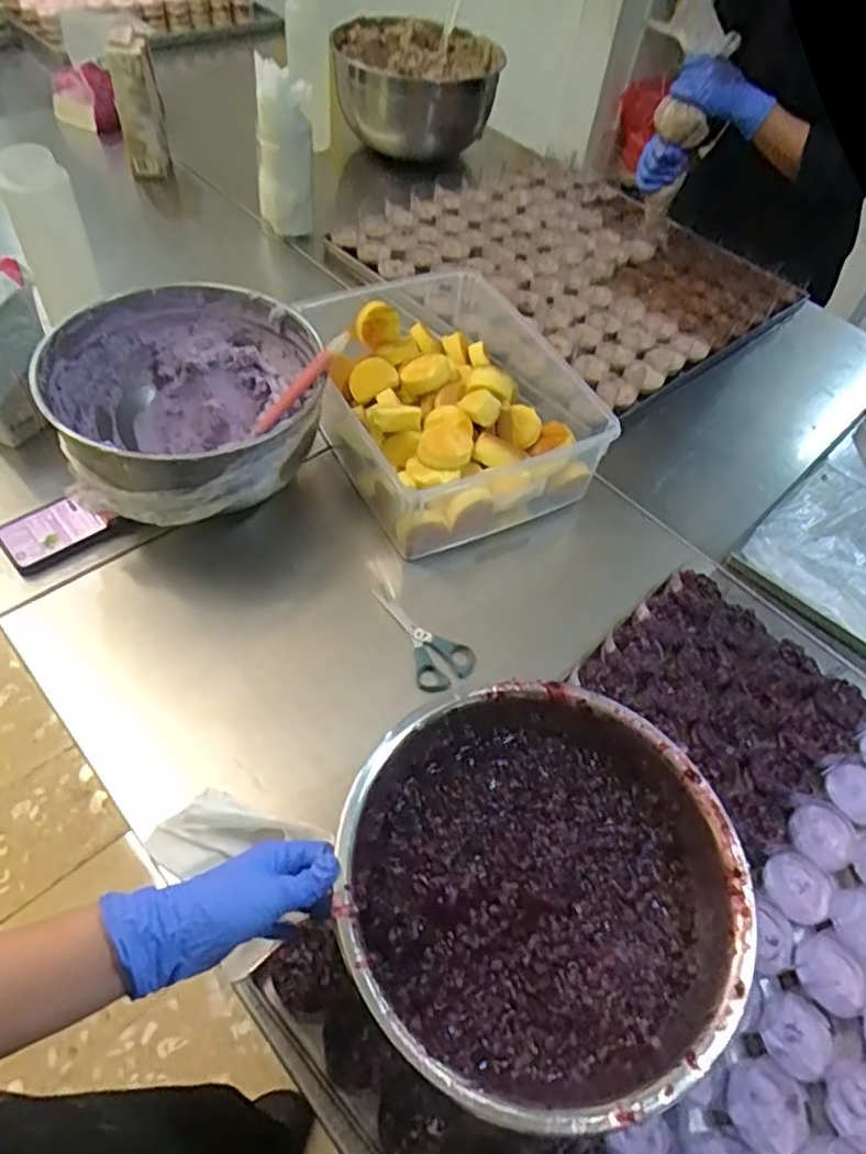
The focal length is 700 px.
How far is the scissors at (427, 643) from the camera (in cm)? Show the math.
Edge pixels: (380, 585), (432, 693)
Real size across the view: about 13.0 cm
Size in pixels = sqrt((432 - 380)^2 + (693 - 585)^2) = 120 px
Depth = focal length * real size / size in pixels = 700 * 13.0 / 120 = 75.8 cm
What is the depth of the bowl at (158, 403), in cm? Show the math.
Edge pixels: (29, 388), (324, 388)
Real size across the view: about 33.8 cm
Size in pixels = 324 - 29 = 295 px
Depth = focal length * real size / size in pixels = 700 * 33.8 / 295 = 80.2 cm
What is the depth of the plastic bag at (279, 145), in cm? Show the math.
Edge pixels: (275, 61), (282, 237)
Real size across the view: about 27.7 cm
Size in pixels = sqrt((282 - 275)^2 + (237 - 61)^2) = 176 px
Depth = focal length * real size / size in pixels = 700 * 27.7 / 176 = 110.2 cm
